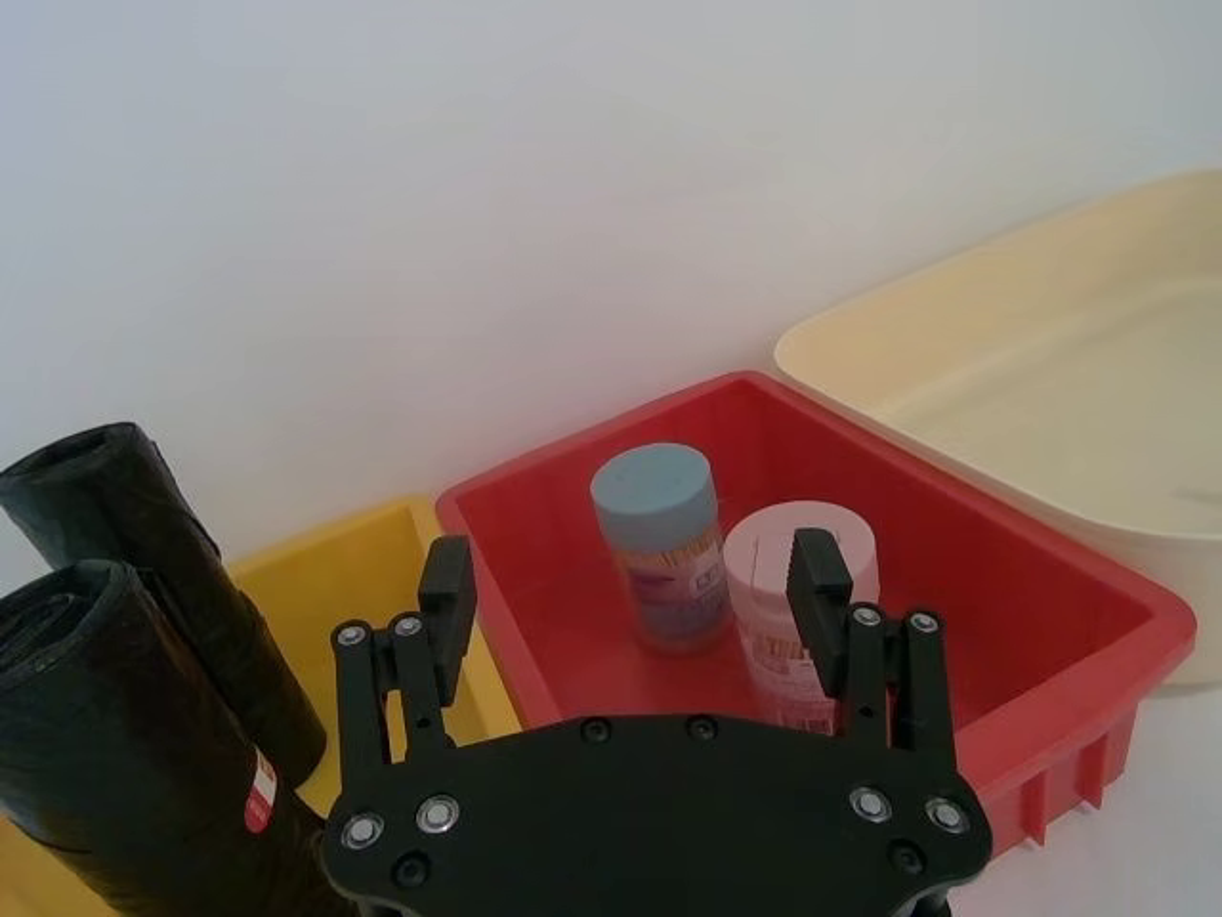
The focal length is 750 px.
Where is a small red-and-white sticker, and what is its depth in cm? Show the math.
Position in the image: (258, 784)
Edges: (254, 831), (269, 762)
Span in pixels = √((269 − 254)² + (831 − 762)²) = 71 px
True span ≈ 1.8 cm
Depth = focal length × true span / span in pixels = 750 × 1.8 / 71 = 19.0 cm
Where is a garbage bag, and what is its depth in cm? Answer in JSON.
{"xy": [163, 753], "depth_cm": 16.8}
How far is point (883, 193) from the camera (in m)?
0.434
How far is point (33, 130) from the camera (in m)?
0.260
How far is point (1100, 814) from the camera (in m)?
0.222
